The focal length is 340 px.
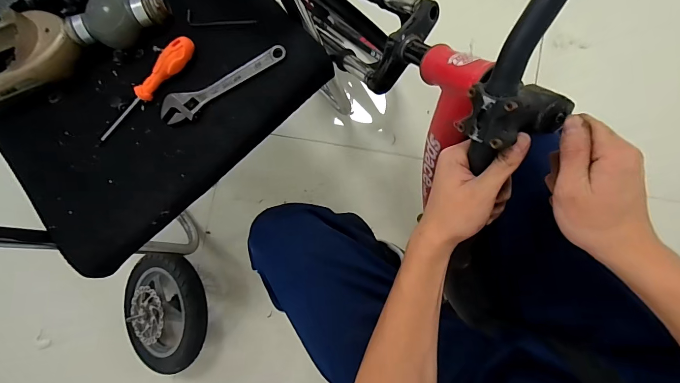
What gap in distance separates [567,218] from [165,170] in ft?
1.56

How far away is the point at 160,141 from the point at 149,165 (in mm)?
38

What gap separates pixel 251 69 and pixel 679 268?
484 millimetres

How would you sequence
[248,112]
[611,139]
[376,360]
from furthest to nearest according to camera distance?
[248,112], [376,360], [611,139]

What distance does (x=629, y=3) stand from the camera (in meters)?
0.87

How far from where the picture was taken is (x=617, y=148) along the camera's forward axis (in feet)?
0.83

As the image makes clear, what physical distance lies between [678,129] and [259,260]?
1.12m

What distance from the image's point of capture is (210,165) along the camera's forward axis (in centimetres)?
47.4

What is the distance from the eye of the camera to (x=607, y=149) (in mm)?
256

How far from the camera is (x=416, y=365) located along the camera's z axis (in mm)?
314

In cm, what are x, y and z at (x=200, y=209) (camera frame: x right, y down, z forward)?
(-38.3, 5.1, 93.1)

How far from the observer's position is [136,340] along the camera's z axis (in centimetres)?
84.3

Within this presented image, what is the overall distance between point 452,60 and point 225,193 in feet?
2.33

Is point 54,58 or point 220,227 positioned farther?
point 220,227

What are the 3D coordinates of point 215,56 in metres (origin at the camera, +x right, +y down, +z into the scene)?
(-0.184, -0.200, 0.501)

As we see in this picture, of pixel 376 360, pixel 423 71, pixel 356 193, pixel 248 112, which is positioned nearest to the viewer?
pixel 376 360

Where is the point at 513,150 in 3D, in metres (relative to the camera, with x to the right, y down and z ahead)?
(0.147, -0.034, 0.286)

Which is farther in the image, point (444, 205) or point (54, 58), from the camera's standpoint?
point (54, 58)

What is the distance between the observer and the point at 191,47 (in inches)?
18.58

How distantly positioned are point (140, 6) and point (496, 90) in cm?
48.2

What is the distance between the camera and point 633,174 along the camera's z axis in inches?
9.79

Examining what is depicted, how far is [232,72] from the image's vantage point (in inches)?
18.72

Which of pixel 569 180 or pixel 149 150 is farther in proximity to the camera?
pixel 149 150
